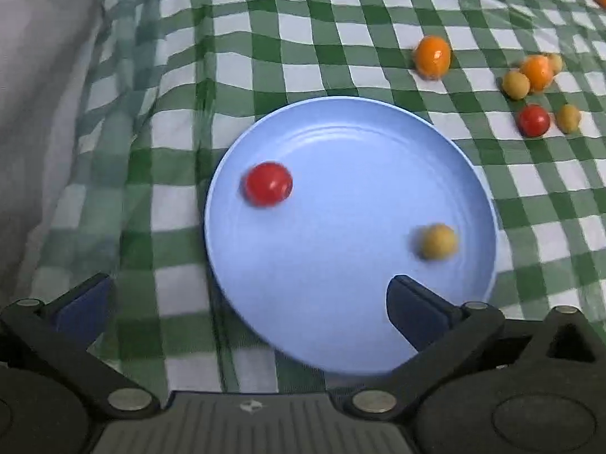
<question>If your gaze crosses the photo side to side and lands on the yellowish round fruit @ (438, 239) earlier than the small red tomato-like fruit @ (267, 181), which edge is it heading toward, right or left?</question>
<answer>left</answer>
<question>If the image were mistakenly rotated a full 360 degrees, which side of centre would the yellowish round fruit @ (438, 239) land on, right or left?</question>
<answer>right</answer>
